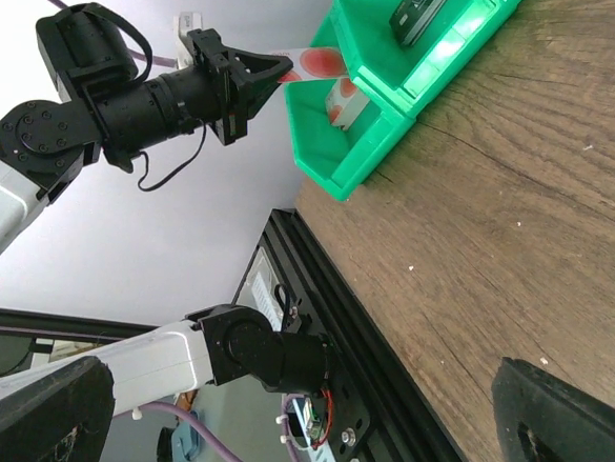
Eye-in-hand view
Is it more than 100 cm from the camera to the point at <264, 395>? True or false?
false

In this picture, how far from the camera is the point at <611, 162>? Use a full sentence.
The range from the camera to the point at <611, 162> is 24.8 cm.

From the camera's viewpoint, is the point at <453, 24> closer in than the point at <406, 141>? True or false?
true

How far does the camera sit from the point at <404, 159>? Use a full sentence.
Relative to the camera, the point at <404, 159> sits at a depth of 41.8 cm.

